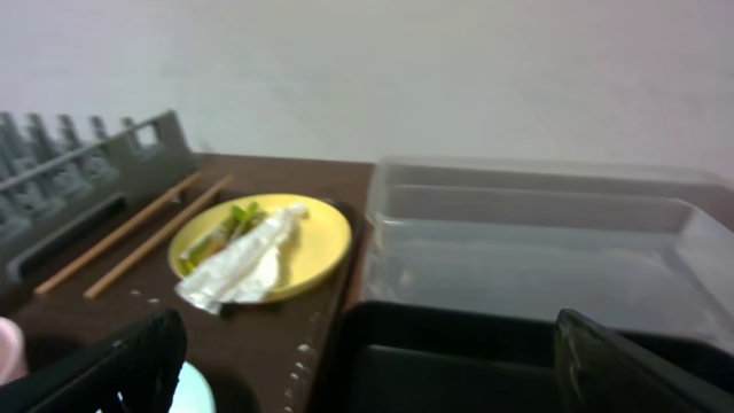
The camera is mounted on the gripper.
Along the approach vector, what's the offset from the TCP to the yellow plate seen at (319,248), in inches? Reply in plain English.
10.8 inches or so.
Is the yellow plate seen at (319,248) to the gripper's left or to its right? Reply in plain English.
My answer: left.
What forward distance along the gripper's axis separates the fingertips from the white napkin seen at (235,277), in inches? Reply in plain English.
7.8 inches ahead.
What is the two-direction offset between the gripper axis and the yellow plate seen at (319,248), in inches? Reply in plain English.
The in-plane displacement from the gripper axis to the yellow plate seen at (319,248) amounts to 2.0 inches to the left and 5.5 inches down.
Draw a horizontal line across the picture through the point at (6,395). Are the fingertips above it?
Yes.
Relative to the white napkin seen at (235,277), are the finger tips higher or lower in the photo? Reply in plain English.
The finger tips are lower in the photo.
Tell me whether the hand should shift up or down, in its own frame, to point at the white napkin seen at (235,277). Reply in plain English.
To aim directly at the white napkin seen at (235,277), the end effector must shift, in its own frame, down.
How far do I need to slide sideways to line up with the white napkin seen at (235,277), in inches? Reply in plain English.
Roughly 4.5 inches to the left for the white napkin seen at (235,277).
